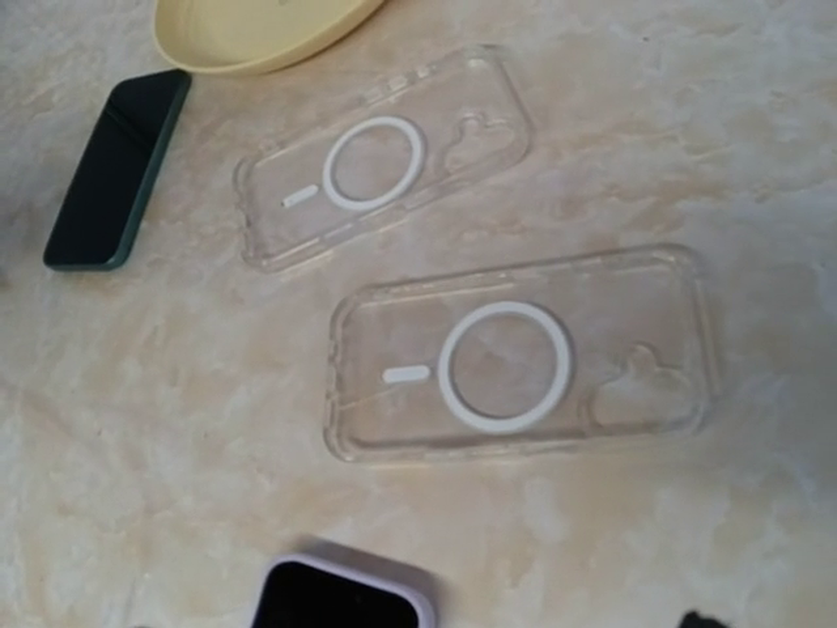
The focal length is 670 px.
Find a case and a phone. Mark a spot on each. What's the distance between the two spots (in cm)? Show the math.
Case: pixel (580, 352), depth ≈ 25.9 cm
Phone: pixel (97, 223), depth ≈ 38.2 cm
Gap in the image plane ≈ 26.7 cm
Depth gap = 38.2 - 25.9 = 12.3 cm
Straight-line distance = sqrt(gap in the image plane^2 + depth gap^2) = sqrt(26.7^2 + 12.3^2) = 29.4 cm
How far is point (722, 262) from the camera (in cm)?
25.0
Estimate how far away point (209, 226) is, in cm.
35.8
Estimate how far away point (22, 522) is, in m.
0.335
